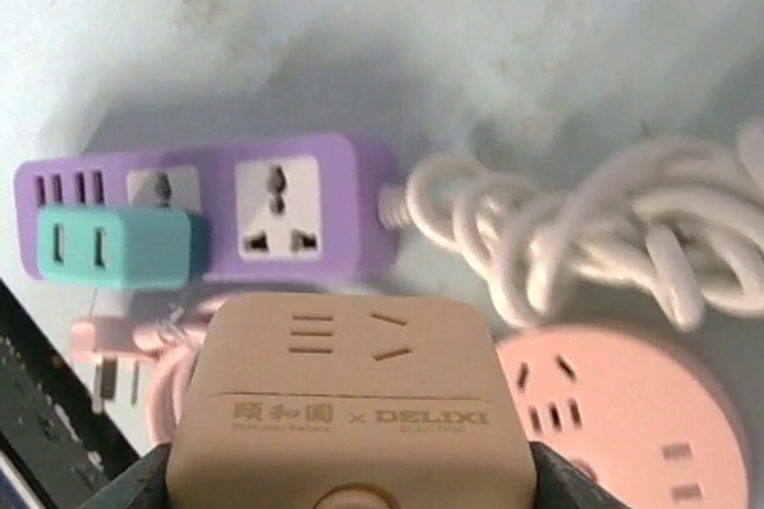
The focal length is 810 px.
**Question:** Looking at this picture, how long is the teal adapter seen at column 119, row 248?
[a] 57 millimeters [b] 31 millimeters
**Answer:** a

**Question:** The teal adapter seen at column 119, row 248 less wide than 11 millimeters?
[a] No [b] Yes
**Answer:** a

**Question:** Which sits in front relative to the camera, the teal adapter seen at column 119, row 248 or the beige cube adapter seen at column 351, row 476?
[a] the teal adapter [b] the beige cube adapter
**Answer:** b

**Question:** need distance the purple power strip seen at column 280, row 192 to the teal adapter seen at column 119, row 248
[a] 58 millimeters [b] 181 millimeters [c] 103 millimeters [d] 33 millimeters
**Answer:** a

